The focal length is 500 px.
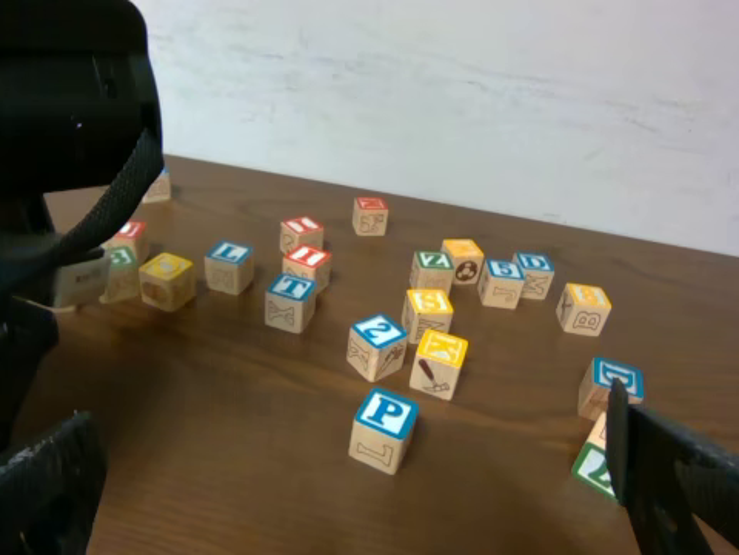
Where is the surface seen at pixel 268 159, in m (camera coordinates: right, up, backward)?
(-0.128, 0.149, -0.626)

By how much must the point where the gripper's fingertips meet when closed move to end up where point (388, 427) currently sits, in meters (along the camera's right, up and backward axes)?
(0.014, -0.046, -0.174)

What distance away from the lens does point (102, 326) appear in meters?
0.356

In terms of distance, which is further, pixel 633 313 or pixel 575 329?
pixel 633 313

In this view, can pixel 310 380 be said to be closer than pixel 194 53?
Yes

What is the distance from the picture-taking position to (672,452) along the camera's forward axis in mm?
80

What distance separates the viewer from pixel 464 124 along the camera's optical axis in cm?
56.7

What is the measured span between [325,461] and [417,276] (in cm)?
18.9

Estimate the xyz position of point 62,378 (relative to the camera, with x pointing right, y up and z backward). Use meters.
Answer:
(-0.197, -0.065, -0.311)

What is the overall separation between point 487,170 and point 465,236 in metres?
0.099

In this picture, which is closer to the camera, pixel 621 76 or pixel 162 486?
pixel 162 486

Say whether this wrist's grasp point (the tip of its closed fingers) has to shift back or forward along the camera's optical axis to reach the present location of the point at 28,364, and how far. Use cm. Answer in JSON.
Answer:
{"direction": "forward", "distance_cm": 10.4}

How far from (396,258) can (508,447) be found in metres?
0.225

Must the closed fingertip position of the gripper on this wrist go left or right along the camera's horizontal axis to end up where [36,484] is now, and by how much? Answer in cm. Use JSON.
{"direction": "left", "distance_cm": 4.6}

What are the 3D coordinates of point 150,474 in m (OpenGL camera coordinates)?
(-0.118, -0.106, -0.264)

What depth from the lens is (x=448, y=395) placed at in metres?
0.334

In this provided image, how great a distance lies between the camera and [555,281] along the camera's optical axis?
486 millimetres

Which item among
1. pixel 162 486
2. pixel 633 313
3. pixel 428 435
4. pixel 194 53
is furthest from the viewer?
pixel 194 53

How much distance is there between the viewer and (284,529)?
0.814 feet

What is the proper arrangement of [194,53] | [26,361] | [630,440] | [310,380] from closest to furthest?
[630,440]
[26,361]
[310,380]
[194,53]

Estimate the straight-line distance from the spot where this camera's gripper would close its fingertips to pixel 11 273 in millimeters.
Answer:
171

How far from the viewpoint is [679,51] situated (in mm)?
500

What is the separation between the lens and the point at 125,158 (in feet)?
0.575

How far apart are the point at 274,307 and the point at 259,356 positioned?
39mm

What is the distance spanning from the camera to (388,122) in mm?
579

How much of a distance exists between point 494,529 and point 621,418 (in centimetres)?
20.0

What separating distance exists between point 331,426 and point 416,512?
0.071 metres
